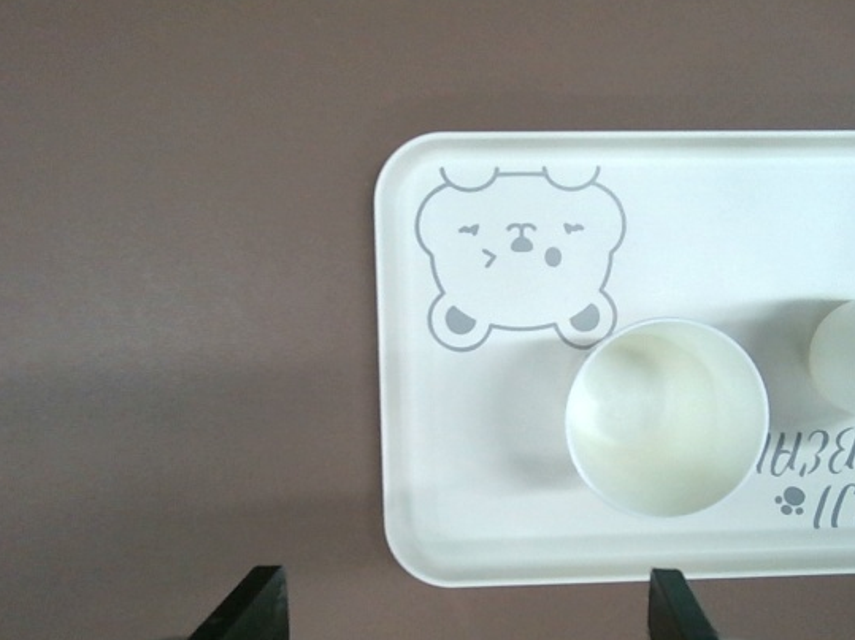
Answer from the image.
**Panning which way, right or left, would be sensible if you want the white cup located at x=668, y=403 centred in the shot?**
right

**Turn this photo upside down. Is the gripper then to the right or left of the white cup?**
right

